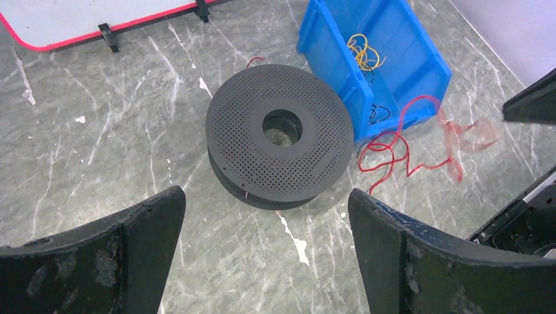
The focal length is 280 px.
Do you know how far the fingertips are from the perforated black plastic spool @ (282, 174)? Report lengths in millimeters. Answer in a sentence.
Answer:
The perforated black plastic spool @ (282, 174) is located 203 mm from the end effector's fingertips.
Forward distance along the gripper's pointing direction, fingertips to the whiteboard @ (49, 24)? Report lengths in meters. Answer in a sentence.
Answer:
The whiteboard @ (49, 24) lies ahead of the gripper tips, along the gripper axis, by 0.30 m.
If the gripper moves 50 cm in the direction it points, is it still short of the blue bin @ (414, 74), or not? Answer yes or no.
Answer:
no
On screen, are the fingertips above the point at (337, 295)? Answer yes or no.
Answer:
Yes.
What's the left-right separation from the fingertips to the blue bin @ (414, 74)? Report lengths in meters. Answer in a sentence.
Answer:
The arm's lateral step to align the jaws with the blue bin @ (414, 74) is 0.22 m right.
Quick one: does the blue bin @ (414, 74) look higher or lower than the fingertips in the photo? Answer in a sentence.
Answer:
In the photo, the blue bin @ (414, 74) appears higher than the fingertips.
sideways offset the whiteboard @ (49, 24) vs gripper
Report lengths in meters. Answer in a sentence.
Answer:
The left/right gap between the gripper fingers and the whiteboard @ (49, 24) measures 0.31 m left.
